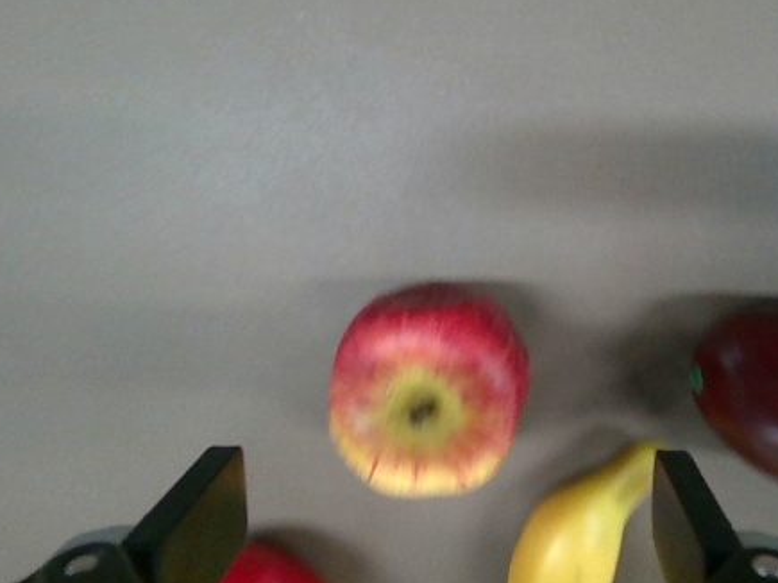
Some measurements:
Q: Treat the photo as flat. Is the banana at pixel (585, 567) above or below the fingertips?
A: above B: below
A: B: below
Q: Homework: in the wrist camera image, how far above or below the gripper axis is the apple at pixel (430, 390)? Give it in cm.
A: 0.5 cm up
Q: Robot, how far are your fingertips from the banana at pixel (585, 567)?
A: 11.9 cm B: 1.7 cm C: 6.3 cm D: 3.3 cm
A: A: 11.9 cm
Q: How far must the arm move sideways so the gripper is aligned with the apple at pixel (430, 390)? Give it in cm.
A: 0.9 cm left
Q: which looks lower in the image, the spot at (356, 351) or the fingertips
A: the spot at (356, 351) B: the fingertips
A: B: the fingertips
